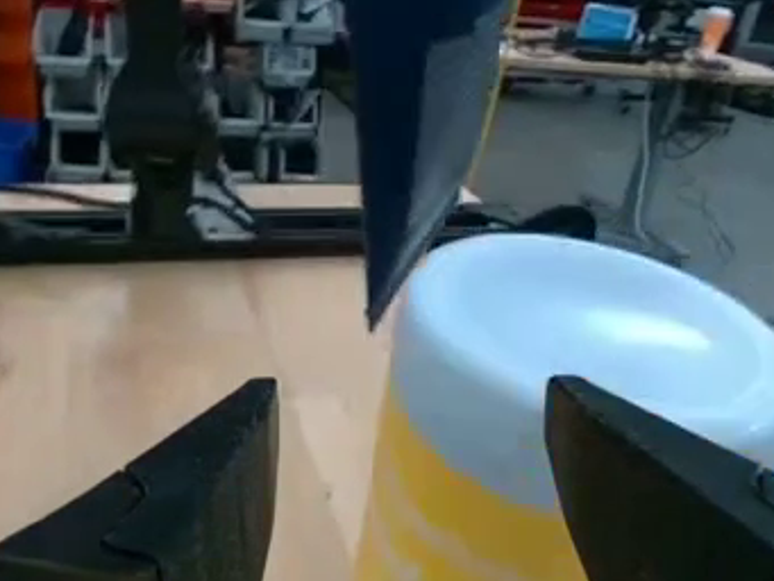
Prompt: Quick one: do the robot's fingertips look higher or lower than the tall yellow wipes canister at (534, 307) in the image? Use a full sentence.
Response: In the image, the robot's fingertips appear lower than the tall yellow wipes canister at (534, 307).

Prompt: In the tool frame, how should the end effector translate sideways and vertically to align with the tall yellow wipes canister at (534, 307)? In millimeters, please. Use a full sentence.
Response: In the gripper's own frame, pointing the fingers straight at the tall yellow wipes canister at (534, 307) calls for a shift of 41 mm to the right and 21 mm down.

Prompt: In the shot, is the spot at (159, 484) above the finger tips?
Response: No.

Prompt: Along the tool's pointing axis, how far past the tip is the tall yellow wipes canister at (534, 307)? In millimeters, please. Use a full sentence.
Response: Counting only the direction the gripper points, the tall yellow wipes canister at (534, 307) is ahead of the jaw tips by 86 mm.

